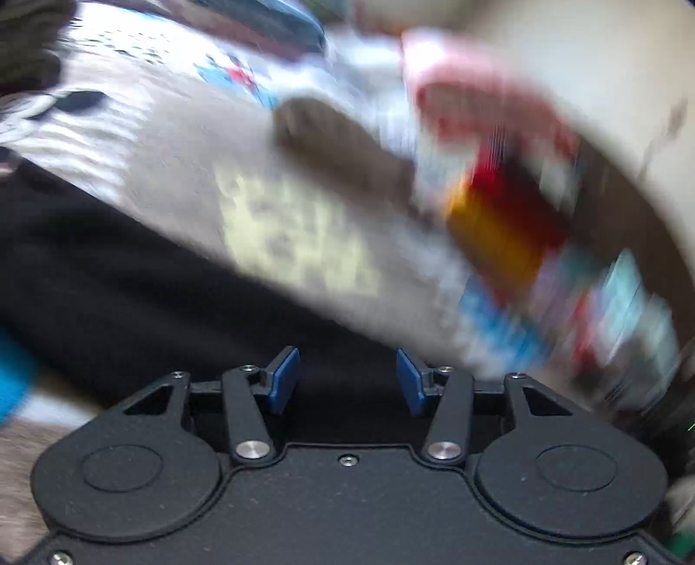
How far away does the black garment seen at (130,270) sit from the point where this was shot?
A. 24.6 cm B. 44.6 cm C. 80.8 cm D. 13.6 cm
D

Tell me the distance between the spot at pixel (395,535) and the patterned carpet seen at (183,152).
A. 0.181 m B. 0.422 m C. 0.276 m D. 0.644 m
C

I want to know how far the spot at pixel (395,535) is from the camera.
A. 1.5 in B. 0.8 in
A

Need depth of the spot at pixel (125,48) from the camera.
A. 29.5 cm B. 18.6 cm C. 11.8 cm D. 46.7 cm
A

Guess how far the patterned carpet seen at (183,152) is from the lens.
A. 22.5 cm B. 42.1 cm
A

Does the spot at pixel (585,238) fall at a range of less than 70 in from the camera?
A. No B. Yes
B

